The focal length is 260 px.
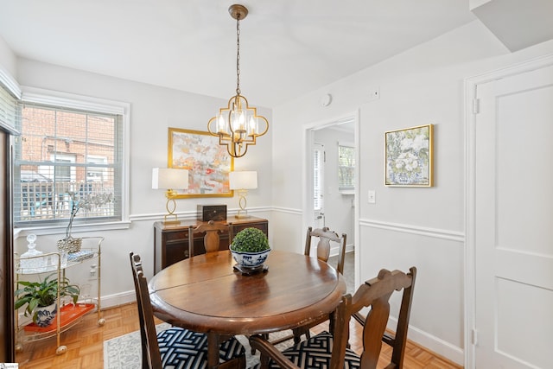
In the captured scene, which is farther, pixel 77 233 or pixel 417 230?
pixel 77 233

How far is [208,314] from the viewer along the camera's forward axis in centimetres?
119

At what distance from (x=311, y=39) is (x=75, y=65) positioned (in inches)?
94.3

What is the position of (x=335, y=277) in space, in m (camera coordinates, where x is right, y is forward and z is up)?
(0.38, 1.67, -0.59)

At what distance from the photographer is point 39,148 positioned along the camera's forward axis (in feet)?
8.62

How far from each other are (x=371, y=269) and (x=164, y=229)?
221 centimetres

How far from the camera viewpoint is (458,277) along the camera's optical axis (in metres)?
2.02

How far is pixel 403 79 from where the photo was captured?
238 cm

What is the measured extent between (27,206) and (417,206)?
12.0ft

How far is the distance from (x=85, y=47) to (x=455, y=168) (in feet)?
10.7

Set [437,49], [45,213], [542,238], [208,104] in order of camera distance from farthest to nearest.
[208,104] → [45,213] → [437,49] → [542,238]

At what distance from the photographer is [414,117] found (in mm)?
2291

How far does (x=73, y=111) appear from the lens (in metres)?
2.81

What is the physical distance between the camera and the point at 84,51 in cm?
238

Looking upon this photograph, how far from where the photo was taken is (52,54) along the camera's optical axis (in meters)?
2.46

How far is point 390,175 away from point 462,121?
707 mm

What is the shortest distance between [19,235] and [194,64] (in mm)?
2321

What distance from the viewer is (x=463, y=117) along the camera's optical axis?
6.49 feet

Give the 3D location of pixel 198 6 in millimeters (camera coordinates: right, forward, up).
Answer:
(-534, 1786, 1217)

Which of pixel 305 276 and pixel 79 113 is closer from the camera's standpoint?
pixel 305 276

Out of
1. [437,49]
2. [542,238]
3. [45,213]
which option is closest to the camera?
[542,238]

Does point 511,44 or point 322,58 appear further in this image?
point 322,58

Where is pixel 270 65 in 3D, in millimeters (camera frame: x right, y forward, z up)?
(-66, 2668, 1217)
